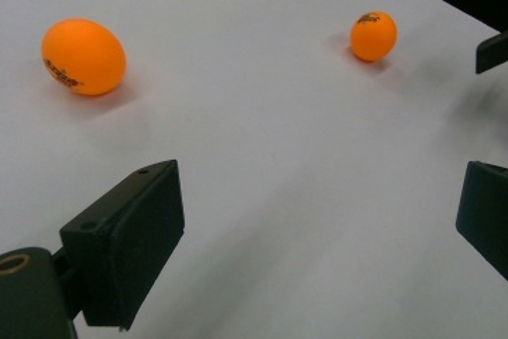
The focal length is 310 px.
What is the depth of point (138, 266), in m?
0.07
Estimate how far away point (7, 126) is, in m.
0.16
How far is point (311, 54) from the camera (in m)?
0.26
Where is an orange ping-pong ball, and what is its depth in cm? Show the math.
Position in the image: (81, 50)
Edge pixels: (83, 19), (83, 93)
Size in the image = 93 − 19 = 74 px
Real size ≈ 4.0 cm
Depth = focal length × real size / size in the image = 310 × 4.0 / 74 = 16.8 cm
